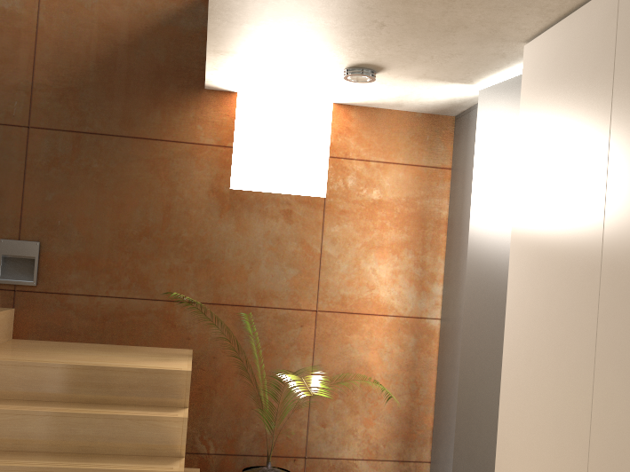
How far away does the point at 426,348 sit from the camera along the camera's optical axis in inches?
197

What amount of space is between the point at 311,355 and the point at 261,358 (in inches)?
12.2

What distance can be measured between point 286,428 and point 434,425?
0.94m

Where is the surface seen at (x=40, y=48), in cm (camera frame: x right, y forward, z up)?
(-163, 474, 112)

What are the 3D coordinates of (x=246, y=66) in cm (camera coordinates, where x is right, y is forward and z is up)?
(-37, 428, 91)

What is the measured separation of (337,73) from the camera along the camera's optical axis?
4261mm

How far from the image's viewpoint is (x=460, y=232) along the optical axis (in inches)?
188

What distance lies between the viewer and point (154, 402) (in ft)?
12.4

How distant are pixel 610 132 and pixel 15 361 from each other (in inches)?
109

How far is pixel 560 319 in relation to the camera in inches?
114

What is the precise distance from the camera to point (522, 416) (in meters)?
3.16

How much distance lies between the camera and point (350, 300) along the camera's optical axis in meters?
4.95

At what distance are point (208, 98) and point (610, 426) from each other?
322 cm

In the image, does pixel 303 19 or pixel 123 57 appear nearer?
pixel 303 19

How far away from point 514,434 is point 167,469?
1459mm

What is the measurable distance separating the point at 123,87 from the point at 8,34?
721mm

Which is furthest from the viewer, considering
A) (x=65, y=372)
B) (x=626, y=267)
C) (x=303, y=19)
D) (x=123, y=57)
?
(x=123, y=57)

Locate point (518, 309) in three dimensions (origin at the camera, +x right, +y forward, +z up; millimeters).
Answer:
(855, 3293, -308)

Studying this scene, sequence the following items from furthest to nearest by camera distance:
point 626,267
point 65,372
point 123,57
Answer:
point 123,57 → point 65,372 → point 626,267

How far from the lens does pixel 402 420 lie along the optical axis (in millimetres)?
4973

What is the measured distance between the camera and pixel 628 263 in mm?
2479

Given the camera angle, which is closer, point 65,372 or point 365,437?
point 65,372

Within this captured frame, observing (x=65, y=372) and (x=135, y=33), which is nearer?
(x=65, y=372)
